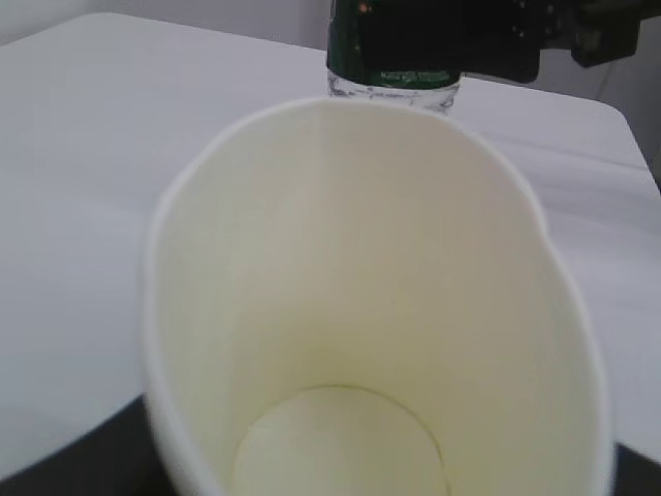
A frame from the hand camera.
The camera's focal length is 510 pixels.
Input: If I'm looking through this camera, how far away is the point at x=130, y=54?
A) 223 mm B) 482 mm
Output: B) 482 mm
Input: In this image, is the point at x=31, y=293 over 400 mm away from the camera?
A) No B) Yes
Output: A) No
Input: Are the camera and the point at x=177, y=50 separated by more than 1000 mm?
A) Yes B) No
Output: B) No
Input: The point at x=102, y=95 farther than the point at x=51, y=427 by?
A) 347 mm B) 221 mm
Output: B) 221 mm
